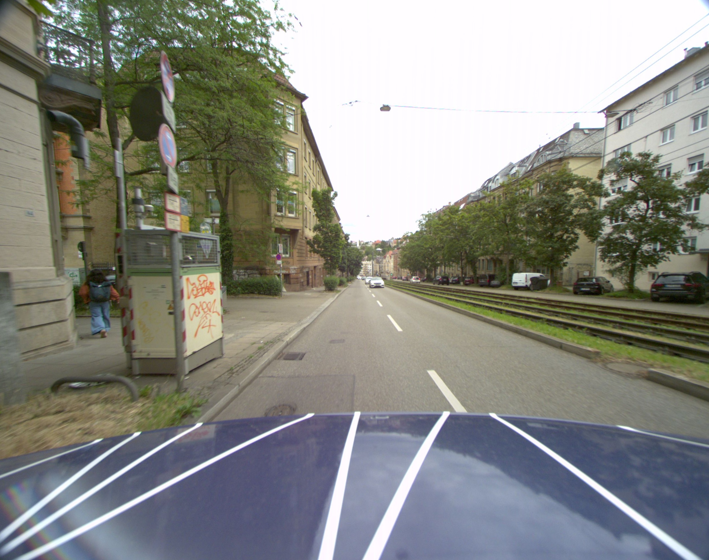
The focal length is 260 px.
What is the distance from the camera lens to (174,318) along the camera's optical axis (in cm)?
316

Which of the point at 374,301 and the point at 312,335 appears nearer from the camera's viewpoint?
the point at 312,335

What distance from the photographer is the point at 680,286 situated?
13723 mm

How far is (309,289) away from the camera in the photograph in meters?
27.5

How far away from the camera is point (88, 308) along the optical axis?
5.98 m

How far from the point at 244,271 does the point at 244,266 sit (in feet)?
1.25

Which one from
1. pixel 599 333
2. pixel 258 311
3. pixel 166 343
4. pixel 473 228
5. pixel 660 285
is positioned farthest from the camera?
pixel 473 228

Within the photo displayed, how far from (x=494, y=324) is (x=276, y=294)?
42.8ft

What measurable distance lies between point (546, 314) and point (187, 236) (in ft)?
45.4

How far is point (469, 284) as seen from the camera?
135 ft

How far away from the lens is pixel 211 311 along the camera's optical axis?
4.23 meters

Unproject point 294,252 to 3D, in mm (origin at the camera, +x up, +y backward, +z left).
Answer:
(2377, -22613, 5209)

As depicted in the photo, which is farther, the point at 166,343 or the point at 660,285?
the point at 660,285

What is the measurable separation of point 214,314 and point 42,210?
3795mm

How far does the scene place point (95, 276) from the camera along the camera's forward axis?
622 cm

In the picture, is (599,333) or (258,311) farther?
(258,311)

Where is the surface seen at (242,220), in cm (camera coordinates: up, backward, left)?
(466, -2083, 888)

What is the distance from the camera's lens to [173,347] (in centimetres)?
344

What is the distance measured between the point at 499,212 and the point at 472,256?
411 inches

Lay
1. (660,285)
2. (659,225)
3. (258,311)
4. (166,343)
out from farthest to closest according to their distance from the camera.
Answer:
(659,225), (660,285), (258,311), (166,343)

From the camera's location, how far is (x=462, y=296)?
2003cm

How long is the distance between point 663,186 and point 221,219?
25.4m

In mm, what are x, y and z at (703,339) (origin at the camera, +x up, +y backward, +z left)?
(-1467, -6371, -8571)
